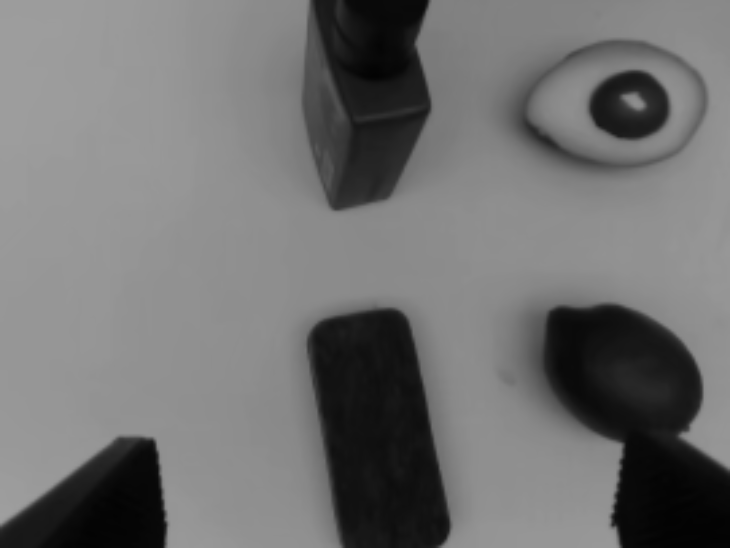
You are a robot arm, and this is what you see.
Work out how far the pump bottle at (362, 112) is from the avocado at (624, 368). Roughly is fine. ~0.16 m.
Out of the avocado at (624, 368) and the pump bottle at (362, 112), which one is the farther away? The avocado.
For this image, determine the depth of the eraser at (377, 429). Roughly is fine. ~0.34 m.
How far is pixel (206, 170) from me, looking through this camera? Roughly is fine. ~0.37 m.
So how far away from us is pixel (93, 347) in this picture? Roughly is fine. ~0.34 m.
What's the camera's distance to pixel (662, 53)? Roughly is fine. ~0.38 m.
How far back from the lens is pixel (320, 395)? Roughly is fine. ~0.34 m.
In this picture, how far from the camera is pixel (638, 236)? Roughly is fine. ~0.40 m.
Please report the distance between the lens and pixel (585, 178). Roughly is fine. ~0.40 m.
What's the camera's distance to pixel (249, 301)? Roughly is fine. ~0.36 m.
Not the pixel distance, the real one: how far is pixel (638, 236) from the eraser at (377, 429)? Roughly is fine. ~0.18 m.
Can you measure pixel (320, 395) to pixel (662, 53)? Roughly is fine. ~0.25 m.
